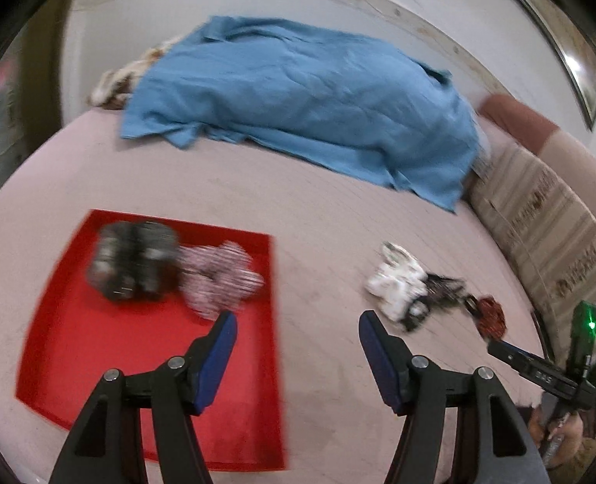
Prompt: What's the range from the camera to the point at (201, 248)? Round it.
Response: roughly 23 cm

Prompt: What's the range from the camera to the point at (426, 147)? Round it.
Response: roughly 57 cm

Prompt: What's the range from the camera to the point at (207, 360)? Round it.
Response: roughly 8 cm

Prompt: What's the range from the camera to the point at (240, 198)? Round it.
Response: roughly 36 cm

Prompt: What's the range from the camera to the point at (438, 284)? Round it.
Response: roughly 31 cm

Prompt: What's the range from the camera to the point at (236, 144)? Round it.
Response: roughly 49 cm

